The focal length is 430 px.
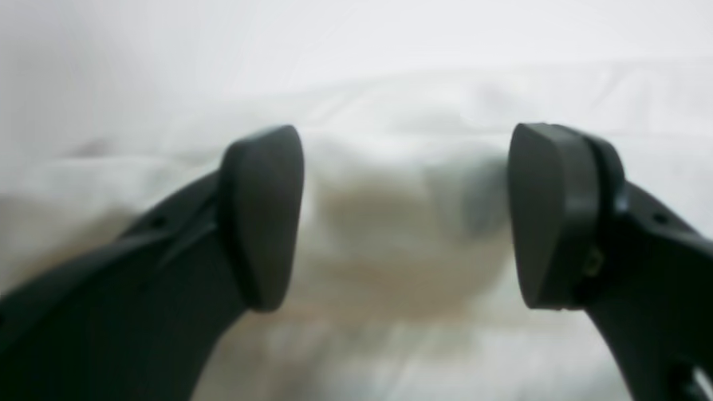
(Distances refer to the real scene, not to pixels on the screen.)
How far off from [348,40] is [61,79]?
0.124 m

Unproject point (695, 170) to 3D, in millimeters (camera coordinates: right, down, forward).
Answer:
(122, -11, 140)

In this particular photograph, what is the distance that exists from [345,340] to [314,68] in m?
0.106

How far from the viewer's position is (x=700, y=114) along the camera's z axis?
142 millimetres

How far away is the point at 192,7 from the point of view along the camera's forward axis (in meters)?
0.191

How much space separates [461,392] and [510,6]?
146 millimetres

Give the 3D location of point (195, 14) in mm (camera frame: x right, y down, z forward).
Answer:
(-67, -79, 190)

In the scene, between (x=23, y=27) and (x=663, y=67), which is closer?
(x=663, y=67)

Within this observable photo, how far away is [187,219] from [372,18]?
0.408ft

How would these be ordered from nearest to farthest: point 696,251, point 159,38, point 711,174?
point 696,251
point 711,174
point 159,38

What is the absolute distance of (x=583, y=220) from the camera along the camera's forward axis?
0.074m

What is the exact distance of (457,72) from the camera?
0.163 m

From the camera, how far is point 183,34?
0.191 metres

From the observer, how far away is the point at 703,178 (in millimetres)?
139

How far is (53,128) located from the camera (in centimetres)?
19.8

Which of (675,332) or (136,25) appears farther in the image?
(136,25)

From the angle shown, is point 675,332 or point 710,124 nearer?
point 675,332

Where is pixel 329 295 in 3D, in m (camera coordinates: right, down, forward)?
(-0.009, 0.033, 0.158)

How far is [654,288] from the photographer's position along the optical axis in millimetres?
68

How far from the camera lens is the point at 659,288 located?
67 mm

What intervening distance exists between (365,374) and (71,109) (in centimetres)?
16.3

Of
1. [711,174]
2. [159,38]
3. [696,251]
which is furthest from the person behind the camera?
[159,38]
